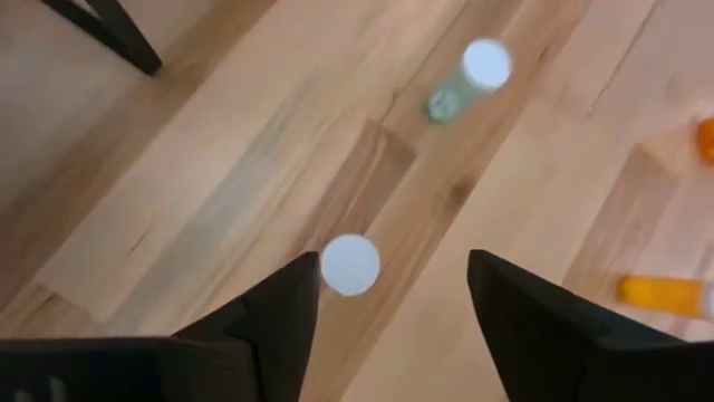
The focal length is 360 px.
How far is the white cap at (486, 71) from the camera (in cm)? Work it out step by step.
Actual size: about 2.7 cm
Edges: (486, 38), (486, 91)
Apparent size = 91 - 38 = 53 px
Depth = focal length * actual size / apparent size = 360 * 2.7 / 53 = 18.3 cm
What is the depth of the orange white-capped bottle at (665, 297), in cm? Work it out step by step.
Actual size: about 2.0 cm
Edges: (664, 310), (667, 278)
Apparent size = sqrt((667 - 664)^2 + (310 - 278)^2) = 32 px
Depth = focal length * actual size / apparent size = 360 * 2.0 / 32 = 22.5 cm
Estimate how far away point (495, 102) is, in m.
0.252
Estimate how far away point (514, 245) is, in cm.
24.4
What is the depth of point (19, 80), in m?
0.197
